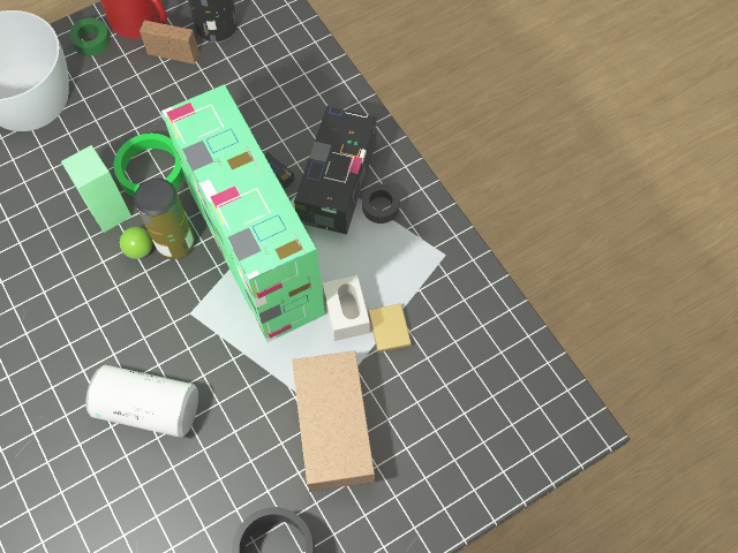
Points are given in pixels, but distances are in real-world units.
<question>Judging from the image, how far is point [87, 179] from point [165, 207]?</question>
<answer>11.6 cm.</answer>
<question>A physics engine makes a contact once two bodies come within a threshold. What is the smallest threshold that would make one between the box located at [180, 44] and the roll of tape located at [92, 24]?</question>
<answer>6.4 cm.</answer>
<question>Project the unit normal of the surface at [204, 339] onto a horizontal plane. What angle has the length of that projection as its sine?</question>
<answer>0 deg.</answer>
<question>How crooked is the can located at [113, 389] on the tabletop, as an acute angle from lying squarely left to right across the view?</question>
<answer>13 deg.</answer>
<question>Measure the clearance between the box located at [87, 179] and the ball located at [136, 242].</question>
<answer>3.0 cm.</answer>
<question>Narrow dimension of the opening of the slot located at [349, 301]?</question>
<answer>2.4 cm.</answer>
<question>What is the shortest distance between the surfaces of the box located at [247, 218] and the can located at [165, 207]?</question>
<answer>2.3 cm.</answer>
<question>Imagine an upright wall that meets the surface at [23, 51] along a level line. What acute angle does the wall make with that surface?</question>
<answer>15 deg.</answer>
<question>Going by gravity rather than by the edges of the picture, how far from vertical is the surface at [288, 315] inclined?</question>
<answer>0 deg.</answer>
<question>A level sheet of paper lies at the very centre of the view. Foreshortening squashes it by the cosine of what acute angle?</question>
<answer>24 deg.</answer>
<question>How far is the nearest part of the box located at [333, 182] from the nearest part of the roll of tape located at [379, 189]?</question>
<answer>0.7 cm.</answer>
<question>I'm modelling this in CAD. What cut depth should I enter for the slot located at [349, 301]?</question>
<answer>3.8 cm.</answer>
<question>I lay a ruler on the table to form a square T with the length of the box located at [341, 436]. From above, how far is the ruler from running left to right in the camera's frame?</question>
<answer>8 deg.</answer>
